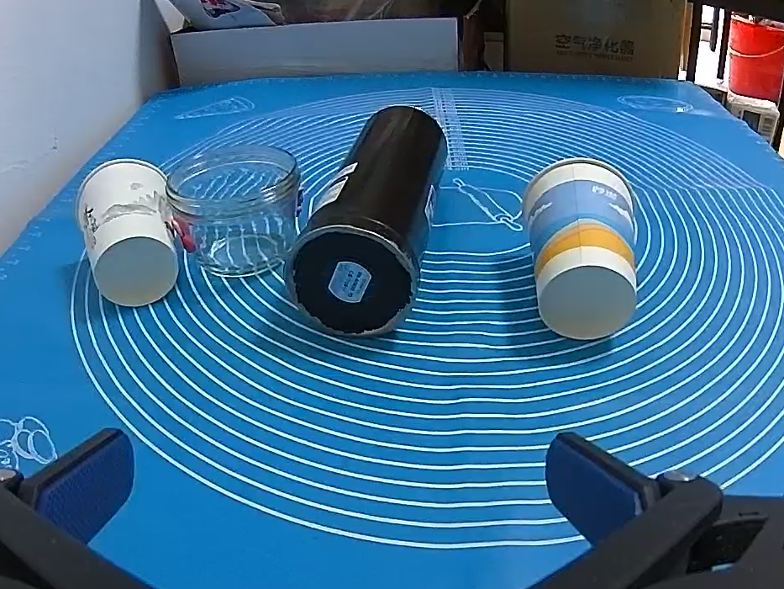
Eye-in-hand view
Which way does the jar slide in the picture if it's pulled toward the bottle at [376, 226], right or left?
Answer: right
If the bottle at [376, 226] and the jar traded places in a tray, with the bottle at [376, 226] moving to where the jar is, which way in the image would the bottle at [376, 226] move, right or left?
Answer: left
